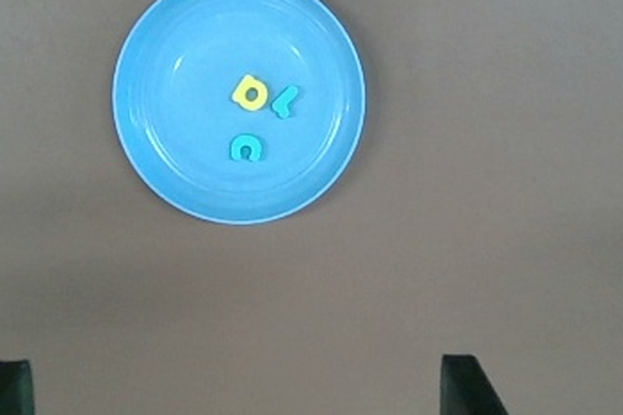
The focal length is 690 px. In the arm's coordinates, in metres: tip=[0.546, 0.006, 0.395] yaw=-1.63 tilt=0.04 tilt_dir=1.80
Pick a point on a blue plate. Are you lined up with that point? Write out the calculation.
Blue plate: pixel (230, 25)
Going straight down, the gripper lands at: (292, 141)
Offset right in the image ≈ -0.048 m
Offset up in the image ≈ 0.093 m
Image right, in the arm's axes = (cos(yaw), sin(yaw)) = (cos(-1.63), sin(-1.63)) = (-0.059, -0.998)
Image up, in the arm's axes = (-sin(yaw), cos(yaw)) = (0.998, -0.059)
Move = offset right × image right + offset up × image up = -0.048 × (-0.059, -0.998) + 0.093 × (0.998, -0.059) = (0.096, 0.042) m
New position = tip + move = (0.546, 0.006) + (0.096, 0.042) = (0.642, 0.048) m
Distance to move = √(0.096² + 0.042²) = 0.105 m
Lined up (within 0.02 m)? 0.105 ≥ 0.02, so no
